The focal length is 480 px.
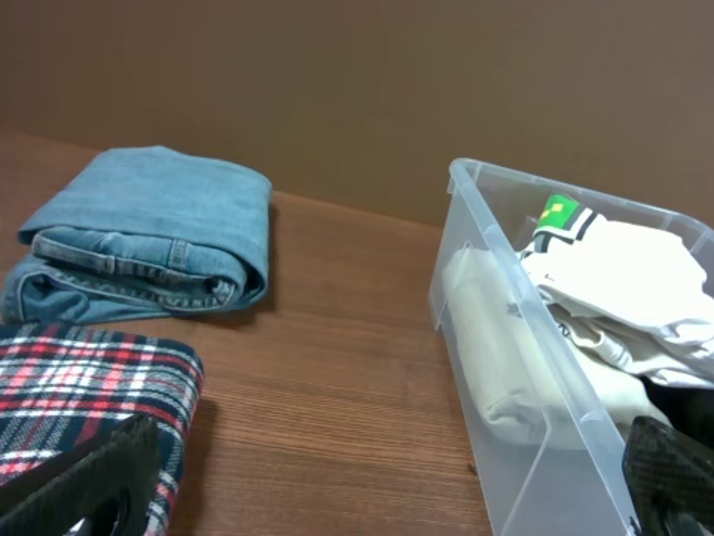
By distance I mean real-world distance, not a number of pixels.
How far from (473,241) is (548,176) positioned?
1.009 feet

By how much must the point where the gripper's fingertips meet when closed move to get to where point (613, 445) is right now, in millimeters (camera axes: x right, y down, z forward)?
(83, 29, 67)

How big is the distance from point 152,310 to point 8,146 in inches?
13.27

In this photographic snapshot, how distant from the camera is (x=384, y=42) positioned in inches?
20.49

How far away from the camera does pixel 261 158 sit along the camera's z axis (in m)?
0.60

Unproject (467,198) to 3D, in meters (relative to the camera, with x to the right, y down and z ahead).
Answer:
(0.084, -0.052, 0.362)

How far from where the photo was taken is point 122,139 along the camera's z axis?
59.0 centimetres

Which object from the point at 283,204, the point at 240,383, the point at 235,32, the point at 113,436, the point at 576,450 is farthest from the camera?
the point at 283,204

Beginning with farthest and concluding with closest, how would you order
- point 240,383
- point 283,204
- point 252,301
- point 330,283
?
point 283,204, point 330,283, point 252,301, point 240,383

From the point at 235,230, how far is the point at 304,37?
24.3 cm

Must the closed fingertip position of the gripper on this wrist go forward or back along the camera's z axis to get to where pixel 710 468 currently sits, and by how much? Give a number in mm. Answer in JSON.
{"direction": "back", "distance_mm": 28}

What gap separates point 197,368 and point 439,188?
40.7 cm

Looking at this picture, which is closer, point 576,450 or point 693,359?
point 576,450

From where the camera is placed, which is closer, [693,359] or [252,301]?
[693,359]

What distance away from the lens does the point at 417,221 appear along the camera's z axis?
2.064ft

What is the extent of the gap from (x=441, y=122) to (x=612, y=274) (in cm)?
29.5

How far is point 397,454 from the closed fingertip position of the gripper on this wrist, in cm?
23.2

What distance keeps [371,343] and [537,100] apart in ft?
1.16

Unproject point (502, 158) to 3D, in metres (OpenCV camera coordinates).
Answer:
(0.179, -0.135, 0.583)

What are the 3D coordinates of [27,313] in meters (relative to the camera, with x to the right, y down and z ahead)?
(-0.217, 0.030, 0.335)

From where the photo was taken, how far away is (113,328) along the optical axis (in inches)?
13.86

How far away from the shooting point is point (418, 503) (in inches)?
11.07

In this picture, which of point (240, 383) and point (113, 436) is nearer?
point (113, 436)

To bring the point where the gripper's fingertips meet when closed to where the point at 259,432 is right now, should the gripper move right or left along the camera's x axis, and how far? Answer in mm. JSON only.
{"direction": "left", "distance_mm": 66}

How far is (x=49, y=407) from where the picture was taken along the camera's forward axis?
0.752 feet

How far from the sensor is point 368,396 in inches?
13.68

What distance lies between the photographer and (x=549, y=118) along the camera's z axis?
0.55 m
